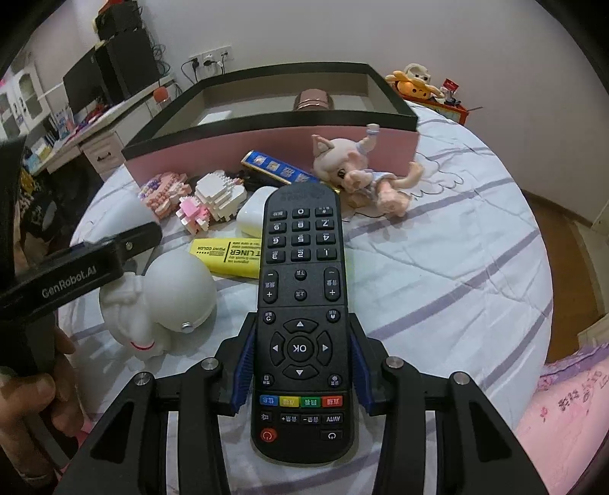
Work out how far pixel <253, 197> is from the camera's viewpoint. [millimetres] 161 mm.
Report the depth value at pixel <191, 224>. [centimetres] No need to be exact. Its depth is about 16 cm.
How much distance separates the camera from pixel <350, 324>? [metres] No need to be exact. Roughly 0.10 m.
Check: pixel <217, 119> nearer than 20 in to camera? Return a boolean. True
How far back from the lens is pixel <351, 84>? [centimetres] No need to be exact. Somewhere near 29 cm.
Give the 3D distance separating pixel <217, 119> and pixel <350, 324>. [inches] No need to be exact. It comes to 10 in.
